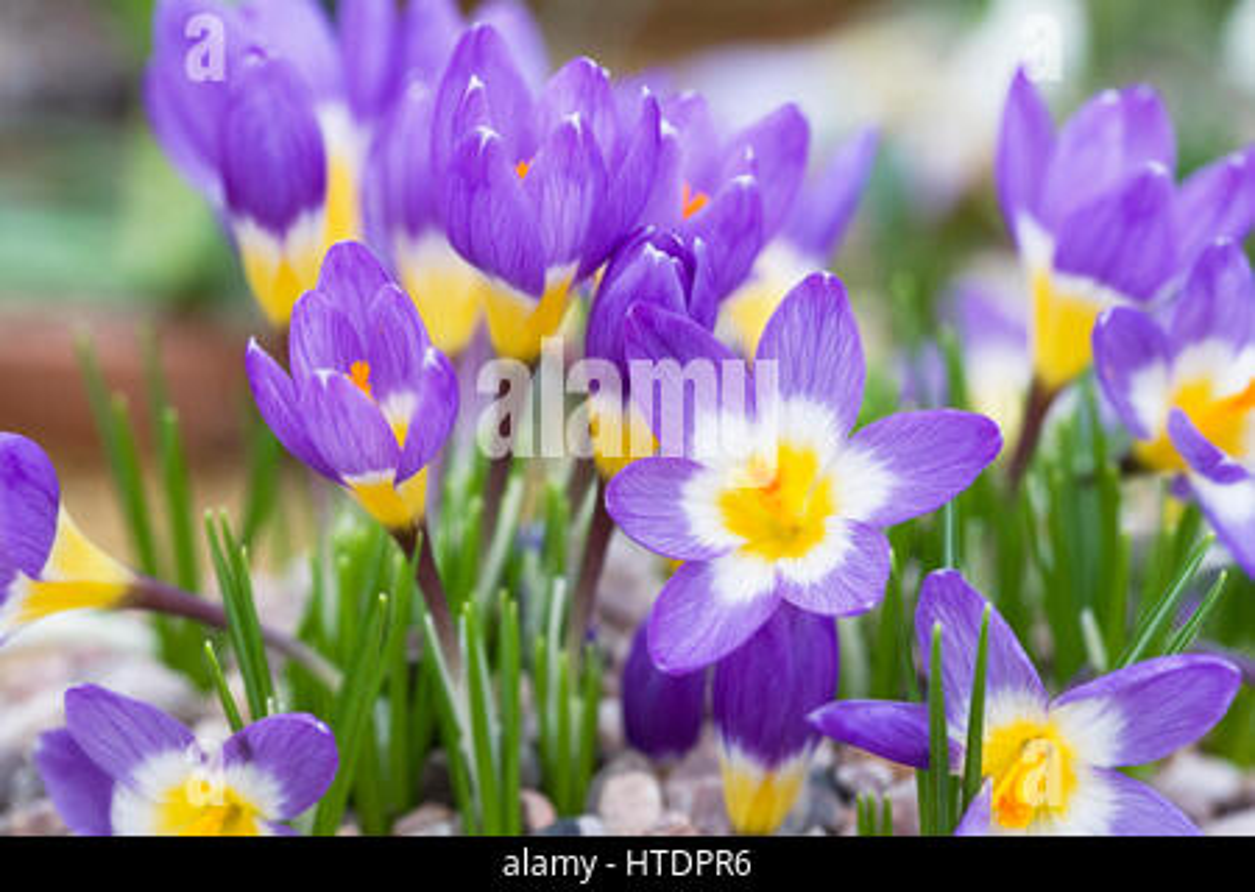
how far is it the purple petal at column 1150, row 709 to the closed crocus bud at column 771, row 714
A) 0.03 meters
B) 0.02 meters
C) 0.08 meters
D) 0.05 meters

D

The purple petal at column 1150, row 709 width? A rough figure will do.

0.01 meters

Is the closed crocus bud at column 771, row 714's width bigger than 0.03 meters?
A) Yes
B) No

B

